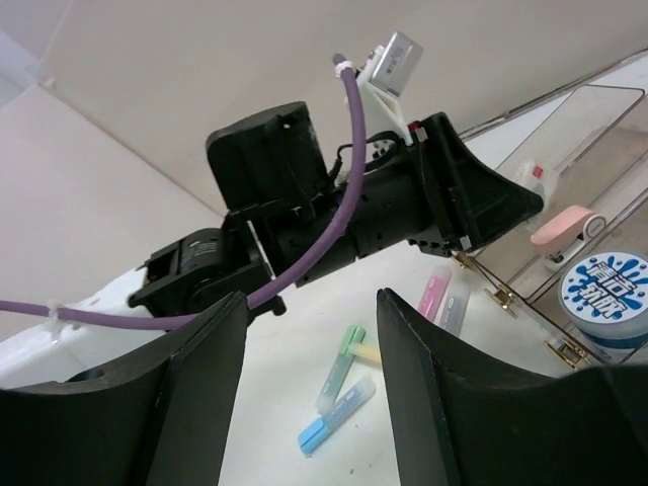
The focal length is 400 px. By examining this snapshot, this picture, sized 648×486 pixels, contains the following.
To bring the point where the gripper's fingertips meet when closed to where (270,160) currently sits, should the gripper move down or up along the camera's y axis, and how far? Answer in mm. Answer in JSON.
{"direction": "up", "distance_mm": 68}

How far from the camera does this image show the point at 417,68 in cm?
62.5

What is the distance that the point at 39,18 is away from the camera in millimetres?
727

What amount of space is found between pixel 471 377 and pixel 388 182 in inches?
8.28

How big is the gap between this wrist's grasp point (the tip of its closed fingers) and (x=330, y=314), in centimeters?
47.1

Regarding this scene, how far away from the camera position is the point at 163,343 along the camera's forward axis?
0.09 metres

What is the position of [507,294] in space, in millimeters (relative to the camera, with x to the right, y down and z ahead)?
(165, 44, 362)

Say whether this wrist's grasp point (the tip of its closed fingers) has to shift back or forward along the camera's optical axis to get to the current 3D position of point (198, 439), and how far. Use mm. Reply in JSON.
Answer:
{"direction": "back", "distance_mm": 58}

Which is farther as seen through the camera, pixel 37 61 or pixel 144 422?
pixel 37 61

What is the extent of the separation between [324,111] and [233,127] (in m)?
0.53

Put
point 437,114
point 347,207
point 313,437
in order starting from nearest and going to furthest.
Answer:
point 347,207 → point 437,114 → point 313,437

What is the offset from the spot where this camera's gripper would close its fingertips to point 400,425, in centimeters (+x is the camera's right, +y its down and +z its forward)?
(2.4, 2.7, -4.7)

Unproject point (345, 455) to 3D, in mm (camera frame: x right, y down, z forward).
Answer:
(22, 230, 437)

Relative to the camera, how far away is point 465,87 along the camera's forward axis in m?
0.63

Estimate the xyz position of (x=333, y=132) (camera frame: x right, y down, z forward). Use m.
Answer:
(0.015, -0.217, 0.762)

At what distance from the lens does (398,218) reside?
0.881ft

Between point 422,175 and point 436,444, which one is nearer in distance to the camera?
point 436,444

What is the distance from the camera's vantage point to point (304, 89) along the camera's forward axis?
705mm

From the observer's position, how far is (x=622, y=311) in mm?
258

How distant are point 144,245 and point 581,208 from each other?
2.705 ft

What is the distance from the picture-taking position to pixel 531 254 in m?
0.41

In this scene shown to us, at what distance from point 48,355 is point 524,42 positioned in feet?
2.12

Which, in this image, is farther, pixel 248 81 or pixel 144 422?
pixel 248 81

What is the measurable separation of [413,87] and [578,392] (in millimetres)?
683

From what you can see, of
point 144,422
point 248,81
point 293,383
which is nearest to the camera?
point 144,422

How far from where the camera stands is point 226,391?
4.49 inches

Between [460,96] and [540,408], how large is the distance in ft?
2.23
